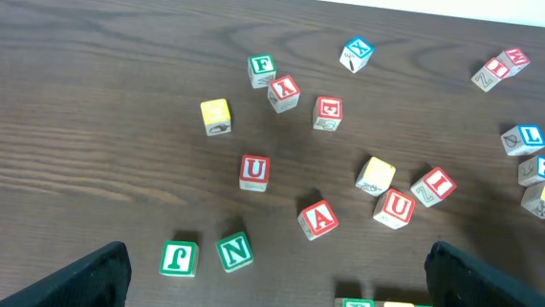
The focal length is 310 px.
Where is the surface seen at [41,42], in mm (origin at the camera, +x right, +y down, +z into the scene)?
(-313, -150, 418)

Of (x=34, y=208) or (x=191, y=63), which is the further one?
(x=191, y=63)

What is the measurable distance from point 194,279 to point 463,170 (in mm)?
347

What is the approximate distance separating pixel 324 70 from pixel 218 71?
0.149 metres

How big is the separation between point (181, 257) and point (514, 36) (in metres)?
0.607

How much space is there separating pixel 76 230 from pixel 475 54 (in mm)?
594

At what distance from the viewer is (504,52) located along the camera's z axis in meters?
0.445

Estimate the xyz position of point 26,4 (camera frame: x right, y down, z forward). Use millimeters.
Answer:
(-354, -215, 445)

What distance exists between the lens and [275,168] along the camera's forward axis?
0.371 metres

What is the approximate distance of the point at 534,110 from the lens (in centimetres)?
44.3

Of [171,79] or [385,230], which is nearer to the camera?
[385,230]

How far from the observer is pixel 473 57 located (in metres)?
0.476

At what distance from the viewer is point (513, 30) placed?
1.675 feet

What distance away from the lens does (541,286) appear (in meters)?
0.340

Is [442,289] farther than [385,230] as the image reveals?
No

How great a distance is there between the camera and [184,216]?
1.110 ft

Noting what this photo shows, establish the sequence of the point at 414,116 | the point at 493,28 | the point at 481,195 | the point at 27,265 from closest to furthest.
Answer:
the point at 27,265
the point at 481,195
the point at 414,116
the point at 493,28

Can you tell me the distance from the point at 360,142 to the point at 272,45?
19.0 centimetres

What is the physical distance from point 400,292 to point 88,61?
472mm

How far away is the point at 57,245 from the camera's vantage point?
0.315 metres

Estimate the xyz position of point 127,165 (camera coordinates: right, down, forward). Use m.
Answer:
(-0.166, 0.014, 0.357)

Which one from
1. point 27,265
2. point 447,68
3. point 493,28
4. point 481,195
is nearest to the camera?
point 27,265

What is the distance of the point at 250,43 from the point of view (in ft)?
1.471
